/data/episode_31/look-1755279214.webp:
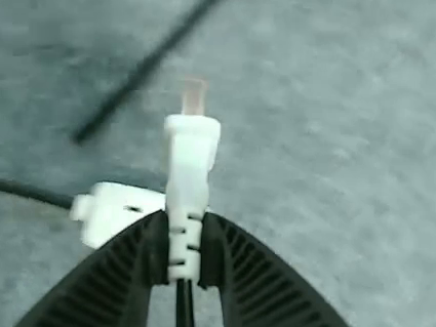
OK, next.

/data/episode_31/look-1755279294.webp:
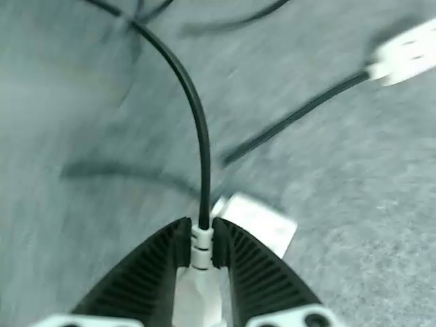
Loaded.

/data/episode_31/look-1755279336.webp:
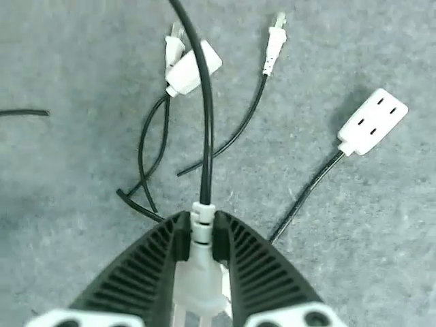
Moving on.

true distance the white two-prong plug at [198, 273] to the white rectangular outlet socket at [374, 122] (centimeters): 19
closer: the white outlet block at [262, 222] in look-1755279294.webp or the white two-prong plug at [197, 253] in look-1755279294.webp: white two-prong plug
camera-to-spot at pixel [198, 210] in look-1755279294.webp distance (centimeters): 22
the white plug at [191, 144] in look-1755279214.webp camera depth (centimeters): 13
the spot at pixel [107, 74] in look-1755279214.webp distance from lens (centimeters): 21
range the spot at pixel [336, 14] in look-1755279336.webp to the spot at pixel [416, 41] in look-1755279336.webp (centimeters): 7
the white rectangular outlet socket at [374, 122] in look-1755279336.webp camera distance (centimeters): 24
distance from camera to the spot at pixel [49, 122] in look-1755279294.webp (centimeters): 23
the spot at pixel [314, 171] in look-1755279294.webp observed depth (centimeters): 22
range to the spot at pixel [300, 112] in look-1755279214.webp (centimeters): 21
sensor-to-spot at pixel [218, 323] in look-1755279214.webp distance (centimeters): 21
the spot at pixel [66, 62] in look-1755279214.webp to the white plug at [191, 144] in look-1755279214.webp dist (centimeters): 11
